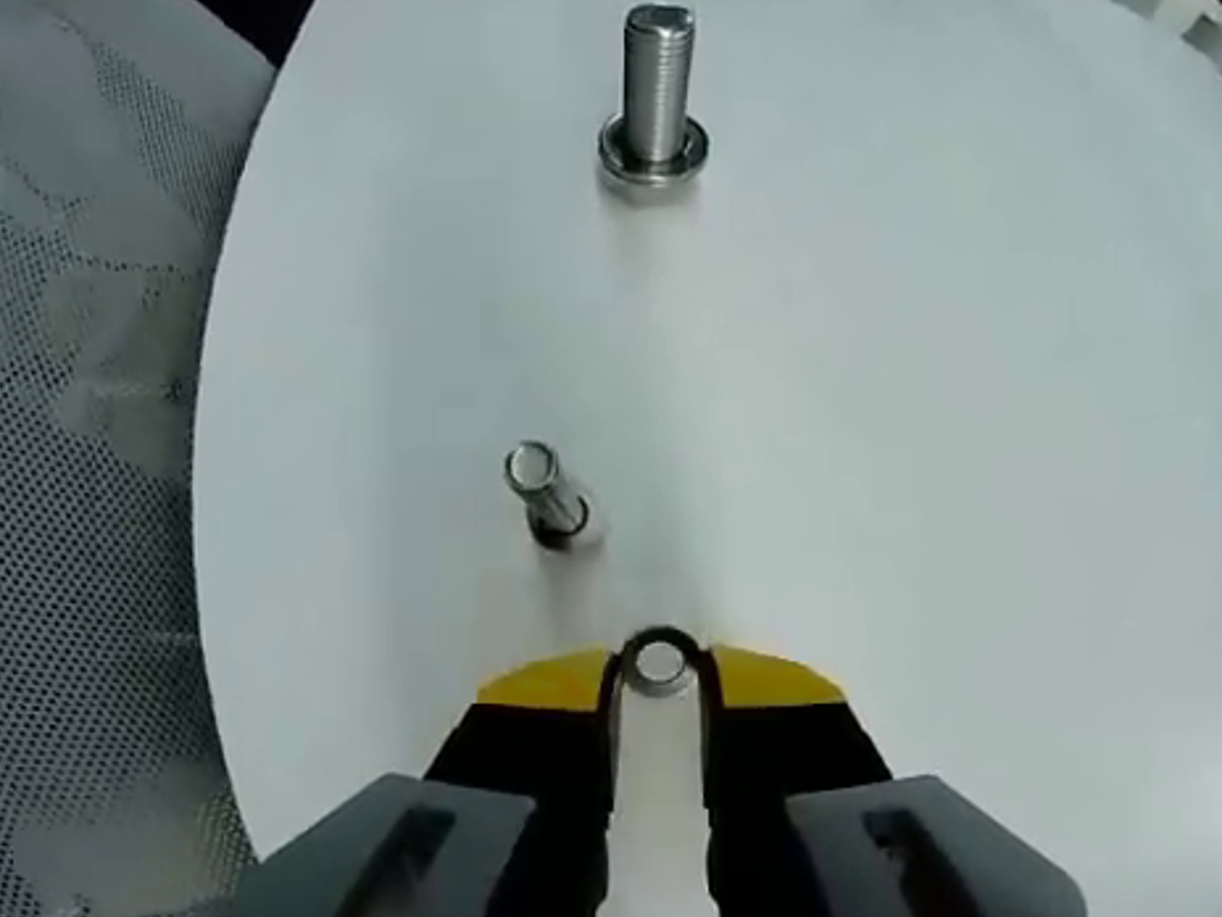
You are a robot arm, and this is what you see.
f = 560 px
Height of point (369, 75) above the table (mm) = 0
